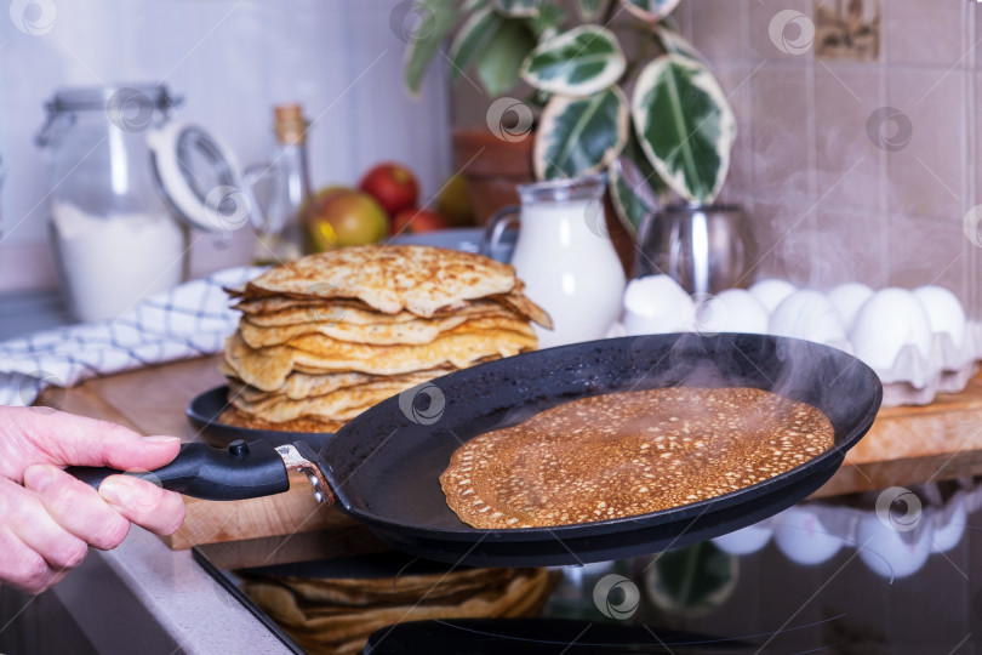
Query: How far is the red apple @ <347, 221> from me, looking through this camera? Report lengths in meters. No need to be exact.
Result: 1.53 meters
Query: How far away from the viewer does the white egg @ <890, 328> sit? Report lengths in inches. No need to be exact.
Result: 37 inches
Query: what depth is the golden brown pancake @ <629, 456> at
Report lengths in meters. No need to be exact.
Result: 0.81 meters
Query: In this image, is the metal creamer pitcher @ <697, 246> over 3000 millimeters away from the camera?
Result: no
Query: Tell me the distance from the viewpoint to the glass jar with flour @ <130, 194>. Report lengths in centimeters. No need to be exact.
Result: 137 centimeters
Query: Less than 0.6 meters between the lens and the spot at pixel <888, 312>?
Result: no
